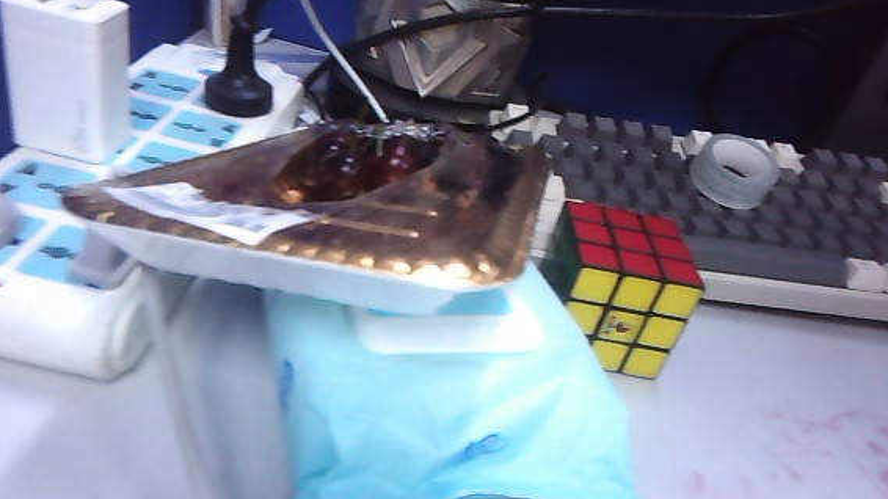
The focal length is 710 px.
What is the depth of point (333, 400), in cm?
22.3
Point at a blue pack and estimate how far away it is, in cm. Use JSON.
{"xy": [400, 433], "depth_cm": 22.3}
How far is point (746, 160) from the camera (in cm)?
43.1
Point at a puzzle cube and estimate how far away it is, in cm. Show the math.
Location: (620, 267)
Edge pixels: (545, 263), (691, 312)
Span in pixels = √((691 - 545)² + (312 - 263)²) = 154 px
True span ≈ 7.2 cm
Depth = focal length · true span / span in pixels = 710 · 7.2 / 154 = 33.2 cm
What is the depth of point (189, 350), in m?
0.299
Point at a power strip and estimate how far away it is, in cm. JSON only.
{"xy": [13, 303], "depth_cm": 26.1}
